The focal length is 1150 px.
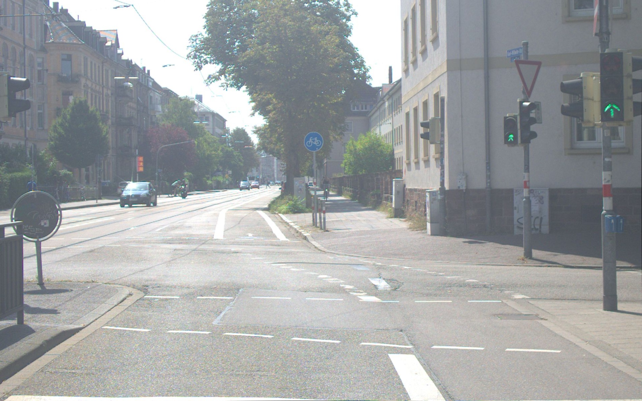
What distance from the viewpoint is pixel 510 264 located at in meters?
21.3

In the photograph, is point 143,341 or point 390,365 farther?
point 143,341

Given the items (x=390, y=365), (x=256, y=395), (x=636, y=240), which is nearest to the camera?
(x=256, y=395)

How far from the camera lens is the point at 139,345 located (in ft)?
35.0

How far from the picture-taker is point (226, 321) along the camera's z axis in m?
12.4

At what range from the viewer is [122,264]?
19.9 m

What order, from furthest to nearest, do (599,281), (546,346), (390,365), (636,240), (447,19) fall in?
(447,19) → (636,240) → (599,281) → (546,346) → (390,365)

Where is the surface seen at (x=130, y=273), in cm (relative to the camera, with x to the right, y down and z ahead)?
(-297, 121, 1806)

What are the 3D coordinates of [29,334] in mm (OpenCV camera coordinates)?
(-2654, 1259, 10522)

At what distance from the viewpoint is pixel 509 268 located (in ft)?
65.3

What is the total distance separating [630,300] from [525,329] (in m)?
3.07

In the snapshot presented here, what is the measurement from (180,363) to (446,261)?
526 inches

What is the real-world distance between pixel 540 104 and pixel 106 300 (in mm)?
14898

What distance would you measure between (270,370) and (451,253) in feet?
48.6

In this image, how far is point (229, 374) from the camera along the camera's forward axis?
918 centimetres

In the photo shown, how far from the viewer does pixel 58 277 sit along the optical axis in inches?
662

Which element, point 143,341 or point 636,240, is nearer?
point 143,341

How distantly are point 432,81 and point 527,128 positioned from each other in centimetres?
1092

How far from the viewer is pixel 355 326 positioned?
12249mm

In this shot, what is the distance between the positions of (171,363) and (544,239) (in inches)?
649

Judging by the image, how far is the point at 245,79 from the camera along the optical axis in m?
70.0

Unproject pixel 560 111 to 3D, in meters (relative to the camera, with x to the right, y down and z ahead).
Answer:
(5.51, -1.94, 26.15)
